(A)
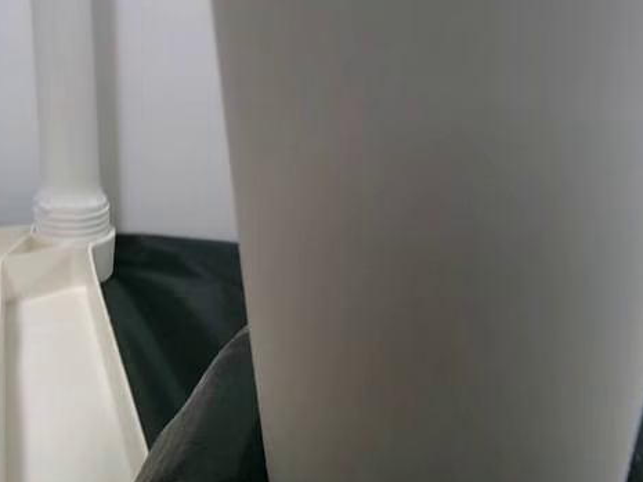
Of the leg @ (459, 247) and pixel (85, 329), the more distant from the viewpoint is pixel (85, 329).
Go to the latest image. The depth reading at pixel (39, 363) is 311 mm.
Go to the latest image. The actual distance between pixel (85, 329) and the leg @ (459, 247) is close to 336 mm.
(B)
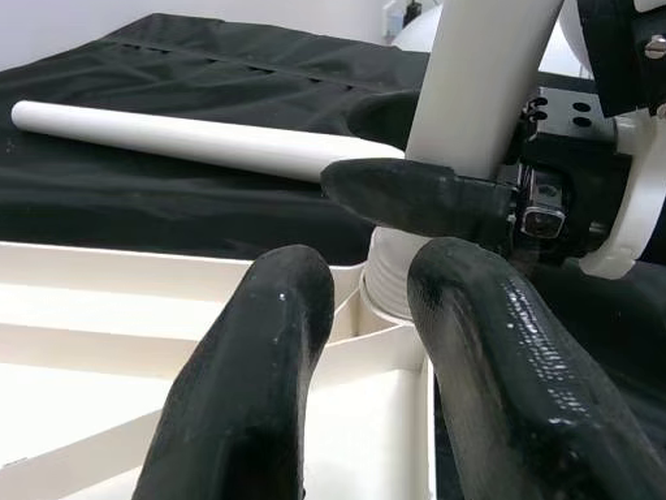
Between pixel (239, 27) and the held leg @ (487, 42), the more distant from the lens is pixel (239, 27).
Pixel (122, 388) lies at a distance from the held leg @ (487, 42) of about 211 mm.
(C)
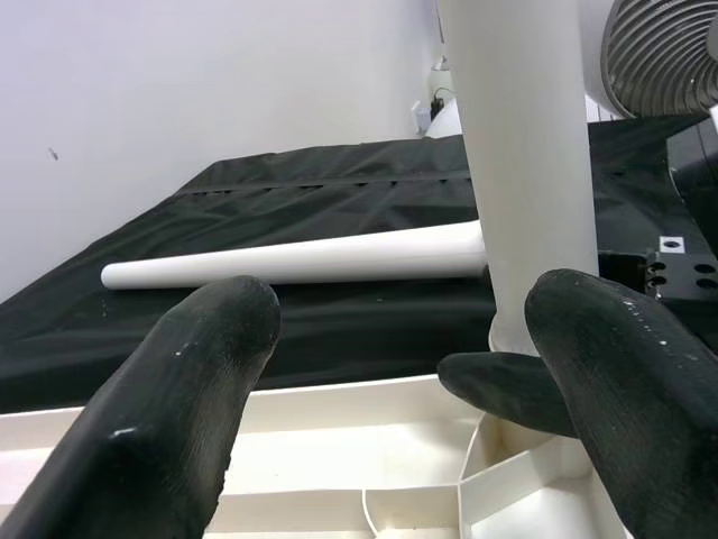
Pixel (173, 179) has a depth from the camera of 568 mm.
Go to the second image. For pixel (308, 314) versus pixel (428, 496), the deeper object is pixel (428, 496).
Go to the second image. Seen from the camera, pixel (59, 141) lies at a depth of 385 mm.
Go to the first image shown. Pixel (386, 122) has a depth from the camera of 51 mm.
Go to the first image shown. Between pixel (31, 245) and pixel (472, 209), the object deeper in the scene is pixel (31, 245).
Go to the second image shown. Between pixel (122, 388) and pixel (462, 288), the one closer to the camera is pixel (462, 288).
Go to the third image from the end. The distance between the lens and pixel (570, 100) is 48 mm.
